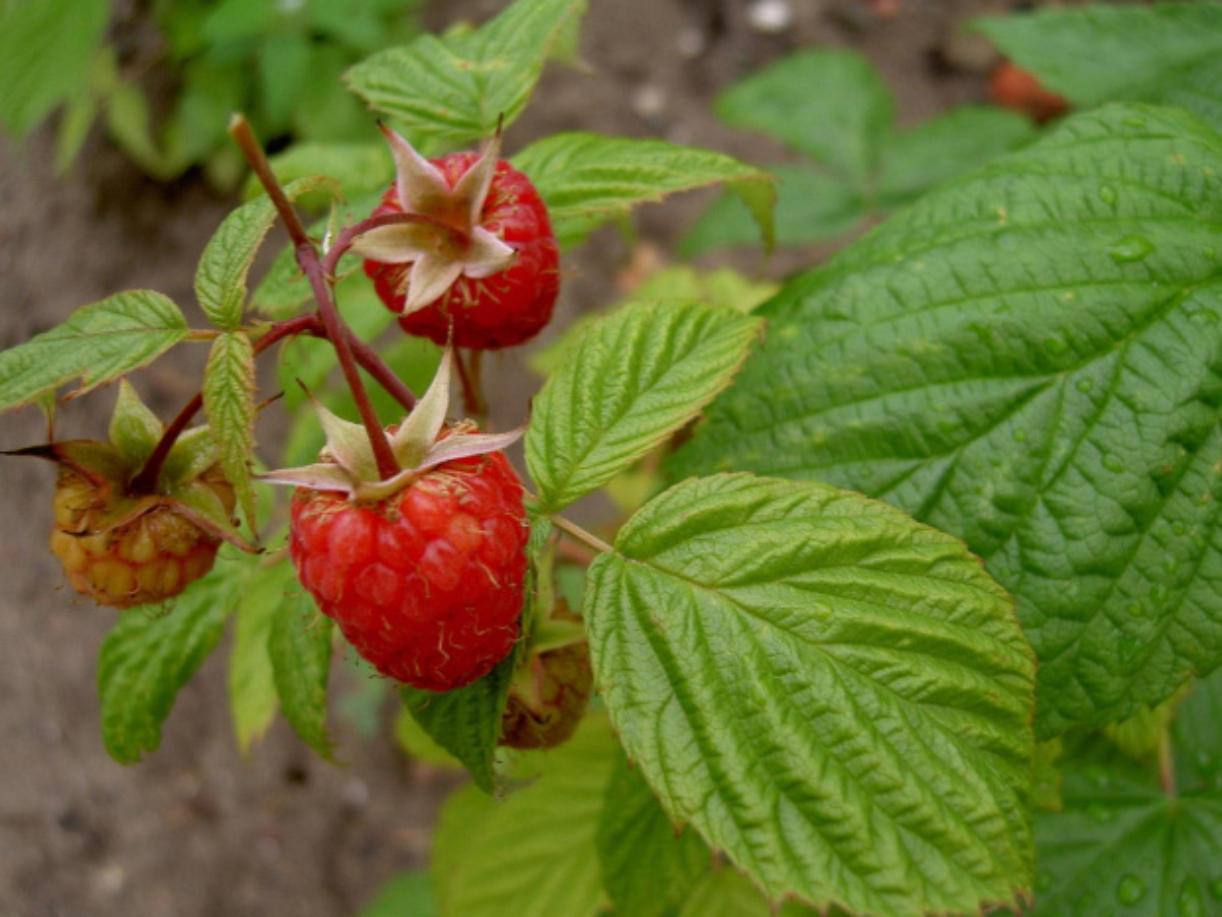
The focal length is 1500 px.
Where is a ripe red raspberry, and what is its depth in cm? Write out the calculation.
Location: (420, 568)
Edges: (290, 553), (523, 580)
Apparent size = √((523 - 290)² + (580 - 553)²) = 235 px
Real size ≈ 1.8 cm
Depth = focal length · real size / apparent size = 1500 · 1.8 / 235 = 11.5 cm
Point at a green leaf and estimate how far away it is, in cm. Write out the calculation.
Location: (629, 178)
Edges: (515, 166), (769, 182)
Apparent size = √((769 - 515)² + (182 - 166)²) = 255 px
Real size ≈ 2.5 cm
Depth = focal length · real size / apparent size = 1500 · 2.5 / 255 = 14.7 cm
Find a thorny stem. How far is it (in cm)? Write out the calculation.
Location: (320, 292)
Edges: (237, 115), (395, 474)
Apparent size = √((395 - 237)² + (474 - 115)²) = 392 px
Real size ≈ 2.9 cm
Depth = focal length · real size / apparent size = 1500 · 2.9 / 392 = 11.1 cm
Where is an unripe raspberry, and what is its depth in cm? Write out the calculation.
Location: (131, 543)
Edges: (52, 535), (215, 553)
Apparent size = √((215 - 52)² + (553 - 535)²) = 164 px
Real size ≈ 1.4 cm
Depth = focal length · real size / apparent size = 1500 · 1.4 / 164 = 12.8 cm
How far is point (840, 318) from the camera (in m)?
0.141
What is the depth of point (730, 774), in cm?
11.9
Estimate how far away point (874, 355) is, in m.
0.138
